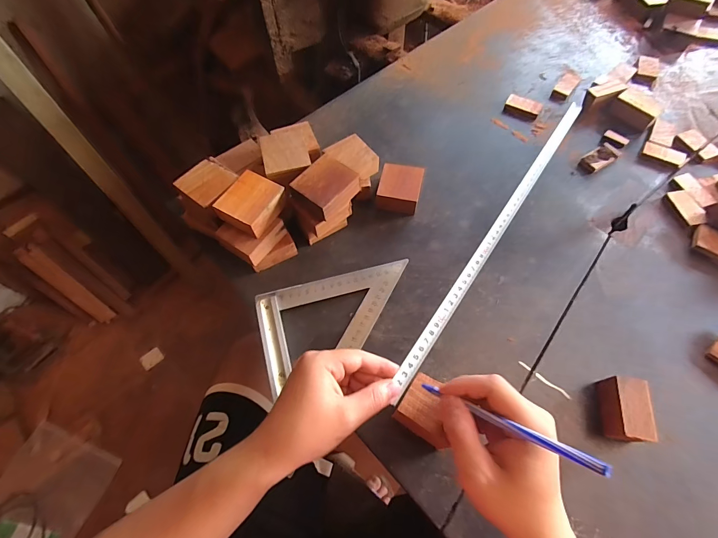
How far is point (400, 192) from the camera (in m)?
0.463
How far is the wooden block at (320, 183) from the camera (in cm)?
40.7
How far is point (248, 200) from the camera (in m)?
0.382
